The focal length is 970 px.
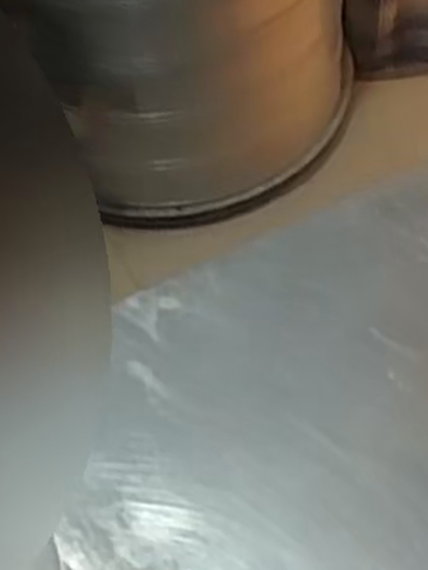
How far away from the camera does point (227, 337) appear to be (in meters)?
0.46

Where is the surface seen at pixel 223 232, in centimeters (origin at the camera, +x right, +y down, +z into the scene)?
(1.4, -8.3, 152.5)

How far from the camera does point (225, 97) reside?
1.33 meters

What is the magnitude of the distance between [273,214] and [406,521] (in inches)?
45.25

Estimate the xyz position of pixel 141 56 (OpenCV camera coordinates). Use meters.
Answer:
(-0.092, -0.292, 1.230)

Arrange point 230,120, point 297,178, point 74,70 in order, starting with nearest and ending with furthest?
point 74,70 < point 230,120 < point 297,178

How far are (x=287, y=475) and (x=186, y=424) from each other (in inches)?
1.95

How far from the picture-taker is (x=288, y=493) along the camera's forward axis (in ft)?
1.37

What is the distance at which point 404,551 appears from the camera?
399 millimetres

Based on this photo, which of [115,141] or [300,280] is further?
[115,141]

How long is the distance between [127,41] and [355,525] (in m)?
0.91

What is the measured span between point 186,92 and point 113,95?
9.8 cm

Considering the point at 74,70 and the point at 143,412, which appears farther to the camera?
the point at 74,70

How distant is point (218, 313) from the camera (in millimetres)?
463

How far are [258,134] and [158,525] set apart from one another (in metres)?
1.05

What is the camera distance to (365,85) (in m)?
1.61

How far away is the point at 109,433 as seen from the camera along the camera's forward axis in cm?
44.1

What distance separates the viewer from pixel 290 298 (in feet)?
1.52

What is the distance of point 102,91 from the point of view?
1.27 meters

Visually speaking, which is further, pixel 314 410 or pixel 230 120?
pixel 230 120

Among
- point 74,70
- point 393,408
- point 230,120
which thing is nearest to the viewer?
point 393,408

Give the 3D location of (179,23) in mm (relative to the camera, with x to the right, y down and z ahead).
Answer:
(-43, -327, 1196)

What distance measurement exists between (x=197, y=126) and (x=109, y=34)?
0.21 m
